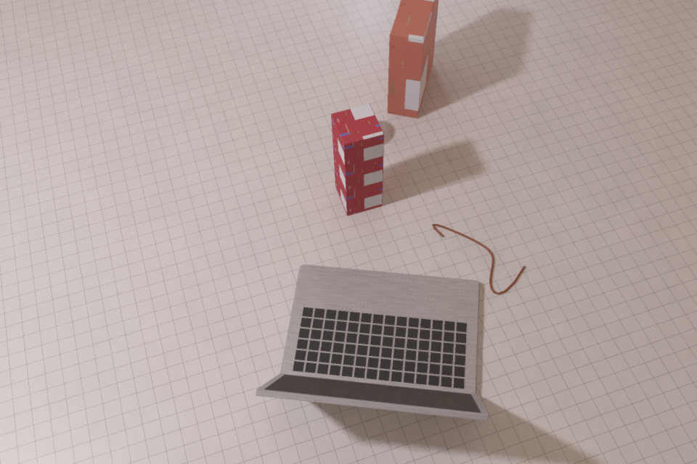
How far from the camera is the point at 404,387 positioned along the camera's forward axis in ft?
3.803

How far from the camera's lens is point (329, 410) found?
1167 millimetres

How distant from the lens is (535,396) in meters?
1.172

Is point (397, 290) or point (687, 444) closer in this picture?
point (687, 444)

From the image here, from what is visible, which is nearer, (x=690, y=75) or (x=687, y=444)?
(x=687, y=444)

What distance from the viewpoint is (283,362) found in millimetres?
1199

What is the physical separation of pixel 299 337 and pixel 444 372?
0.233 metres

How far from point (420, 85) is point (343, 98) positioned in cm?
17.9

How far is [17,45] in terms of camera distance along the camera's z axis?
1624mm

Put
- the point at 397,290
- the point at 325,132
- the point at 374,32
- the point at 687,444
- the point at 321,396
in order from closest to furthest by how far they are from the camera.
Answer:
the point at 321,396 < the point at 687,444 < the point at 397,290 < the point at 325,132 < the point at 374,32

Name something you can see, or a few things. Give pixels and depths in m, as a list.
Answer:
- box (411,55): 1.355 m

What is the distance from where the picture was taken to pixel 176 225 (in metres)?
1.362

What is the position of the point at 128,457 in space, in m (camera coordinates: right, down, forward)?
(-0.324, 0.331, 1.135)

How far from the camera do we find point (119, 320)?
49.62 inches

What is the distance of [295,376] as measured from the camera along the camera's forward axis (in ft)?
3.826

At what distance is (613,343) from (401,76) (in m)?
0.589

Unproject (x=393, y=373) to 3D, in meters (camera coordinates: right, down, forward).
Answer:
(0.070, 0.217, 1.185)

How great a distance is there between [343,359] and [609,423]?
408mm
